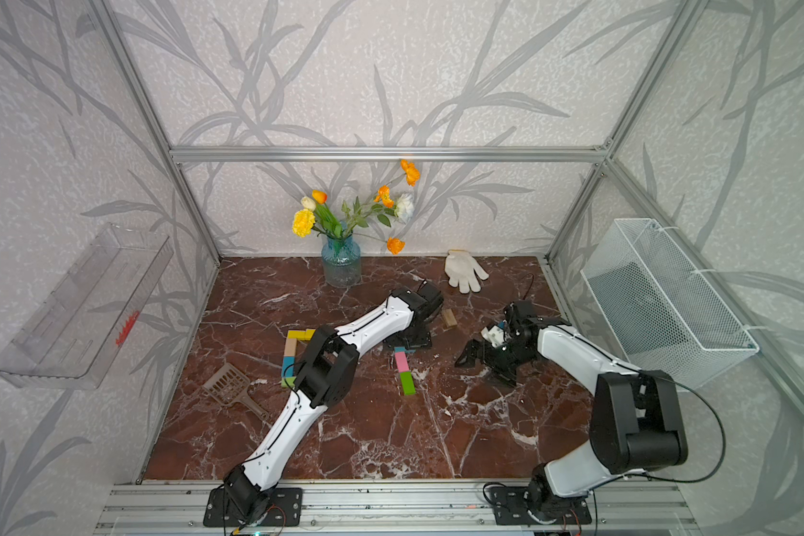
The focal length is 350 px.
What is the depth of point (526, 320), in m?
0.697
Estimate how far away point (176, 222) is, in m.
1.037
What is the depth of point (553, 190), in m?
1.085
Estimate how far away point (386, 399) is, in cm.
91.1
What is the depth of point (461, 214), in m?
1.153
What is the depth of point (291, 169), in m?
1.020
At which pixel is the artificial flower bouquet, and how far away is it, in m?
(318, 215), 1.016 m
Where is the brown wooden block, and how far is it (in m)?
(450, 320), 1.051 m
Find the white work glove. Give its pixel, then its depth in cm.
(462, 271), 118.6 cm
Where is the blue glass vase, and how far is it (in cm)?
(342, 253), 110.8 cm
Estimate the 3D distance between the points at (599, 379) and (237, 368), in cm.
81.8
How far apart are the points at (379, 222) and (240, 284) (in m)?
0.515
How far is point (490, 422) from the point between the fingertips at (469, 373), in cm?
12.8
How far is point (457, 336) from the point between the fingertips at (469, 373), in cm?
16.0
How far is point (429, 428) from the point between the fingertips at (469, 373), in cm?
16.7
